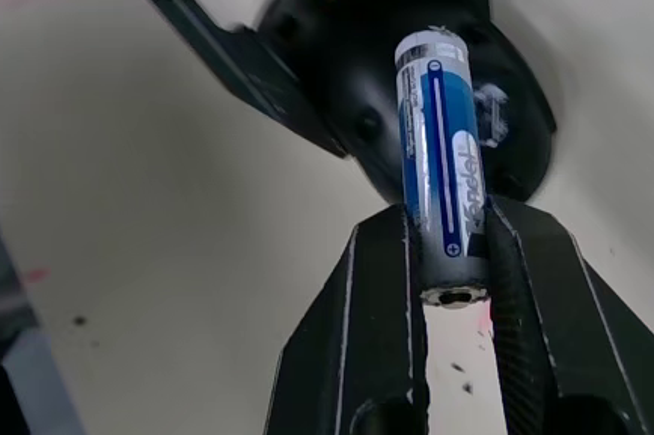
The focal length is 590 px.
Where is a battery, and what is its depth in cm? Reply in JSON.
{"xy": [440, 149], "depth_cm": 10.1}
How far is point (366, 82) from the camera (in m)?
0.171
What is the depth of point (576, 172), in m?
0.181
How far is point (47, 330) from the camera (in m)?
0.194
